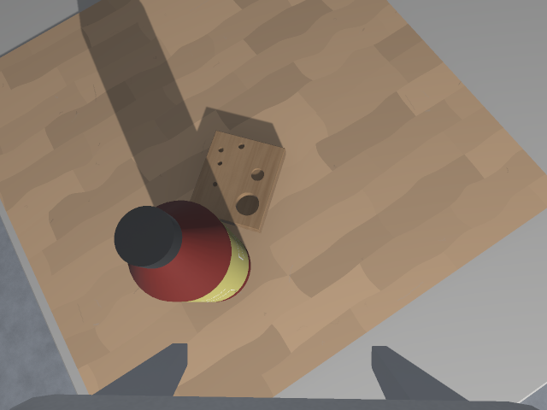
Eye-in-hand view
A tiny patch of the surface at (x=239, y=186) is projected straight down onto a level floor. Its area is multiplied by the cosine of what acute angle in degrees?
0 degrees.
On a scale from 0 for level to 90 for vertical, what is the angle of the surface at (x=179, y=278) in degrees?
61 degrees.
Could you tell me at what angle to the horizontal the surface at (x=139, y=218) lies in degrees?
0 degrees.
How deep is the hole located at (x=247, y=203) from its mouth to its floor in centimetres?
1 centimetre.
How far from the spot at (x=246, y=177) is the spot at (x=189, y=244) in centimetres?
15 centimetres.
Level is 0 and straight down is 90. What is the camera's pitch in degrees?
75 degrees.
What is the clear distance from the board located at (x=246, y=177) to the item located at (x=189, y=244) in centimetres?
1 centimetre.
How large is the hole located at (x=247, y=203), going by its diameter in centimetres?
2 centimetres.
